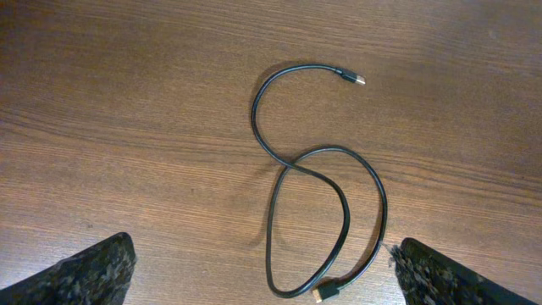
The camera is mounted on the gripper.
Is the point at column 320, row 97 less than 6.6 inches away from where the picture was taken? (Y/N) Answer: N
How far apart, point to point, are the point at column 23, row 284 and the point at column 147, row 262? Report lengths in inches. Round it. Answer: About 11 inches, straight-line.
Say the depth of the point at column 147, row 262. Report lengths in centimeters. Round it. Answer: It's about 30 centimeters away.
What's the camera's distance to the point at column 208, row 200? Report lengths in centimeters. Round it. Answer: Around 32 centimeters.
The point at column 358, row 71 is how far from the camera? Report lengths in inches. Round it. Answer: Its depth is about 14 inches.
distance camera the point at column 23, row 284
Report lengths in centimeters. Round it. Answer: It's roughly 6 centimeters from the lens.
